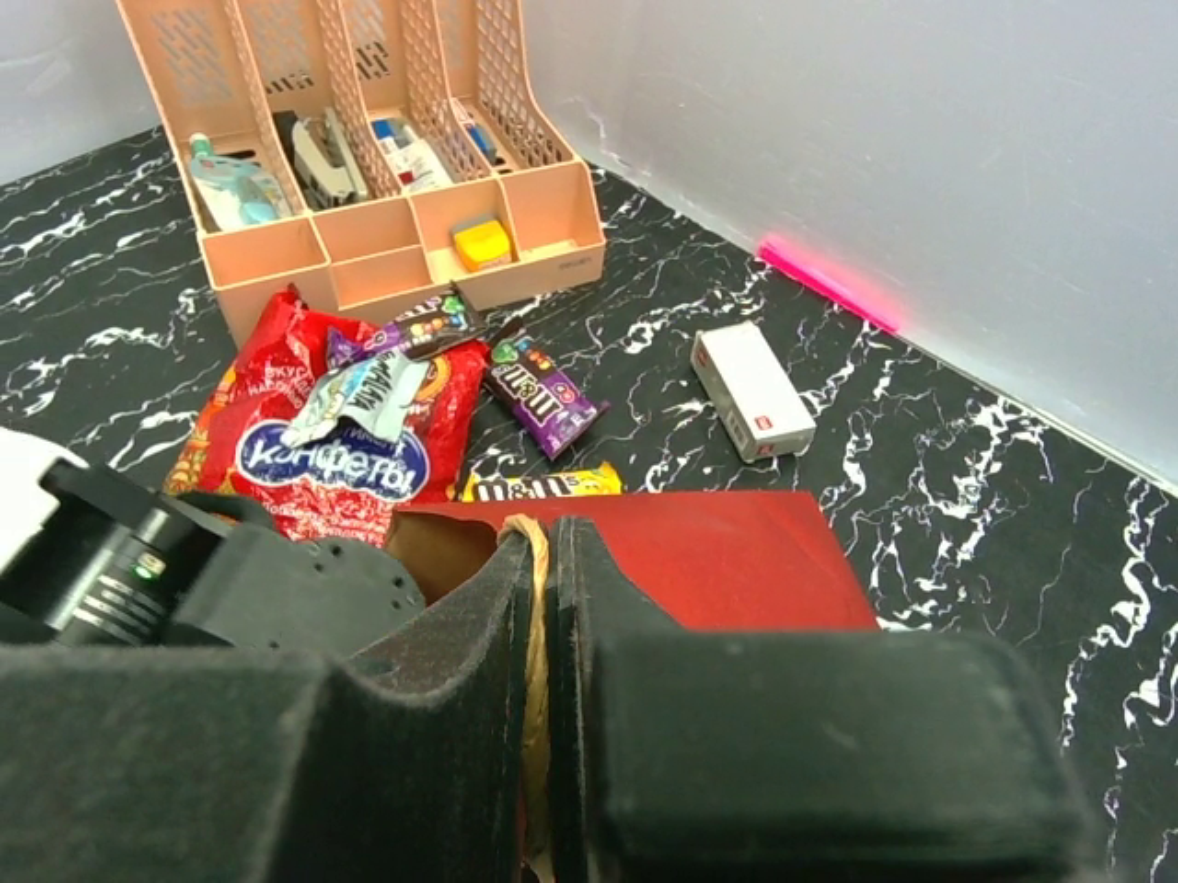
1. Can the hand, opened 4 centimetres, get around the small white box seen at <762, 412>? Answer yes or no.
No
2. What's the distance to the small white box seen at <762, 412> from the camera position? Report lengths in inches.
Close to 22.1 inches.
